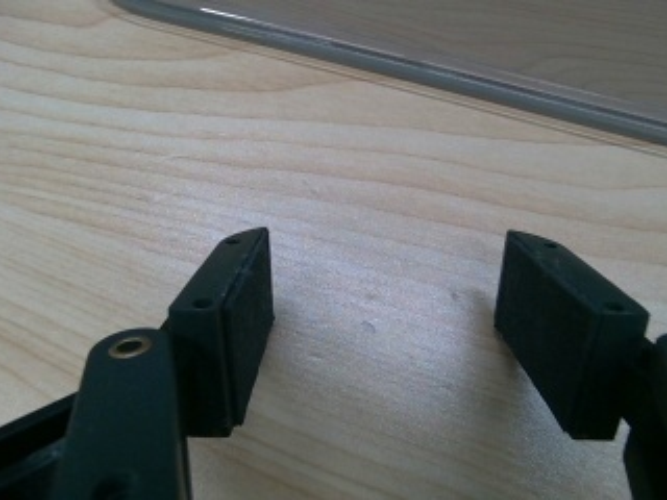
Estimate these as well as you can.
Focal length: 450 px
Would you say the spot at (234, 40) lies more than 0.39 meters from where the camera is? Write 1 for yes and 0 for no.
0
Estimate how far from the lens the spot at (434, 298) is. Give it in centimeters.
11.1
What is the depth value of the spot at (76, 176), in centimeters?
13.2
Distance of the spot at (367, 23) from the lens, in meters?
0.158
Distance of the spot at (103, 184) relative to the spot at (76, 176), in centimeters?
0.9
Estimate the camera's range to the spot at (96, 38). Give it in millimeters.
162
